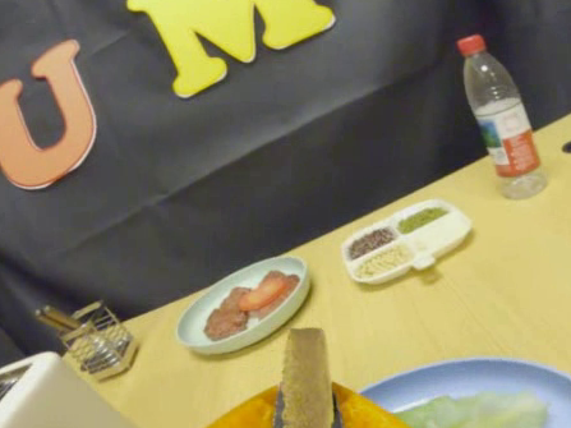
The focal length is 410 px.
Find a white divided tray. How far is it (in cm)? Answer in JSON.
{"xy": [417, 245], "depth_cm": 48.1}
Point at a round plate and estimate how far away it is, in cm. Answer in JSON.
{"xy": [189, 328], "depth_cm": 51.2}
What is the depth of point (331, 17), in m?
0.748
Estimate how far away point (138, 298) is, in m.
0.800
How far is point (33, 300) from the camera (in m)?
0.759
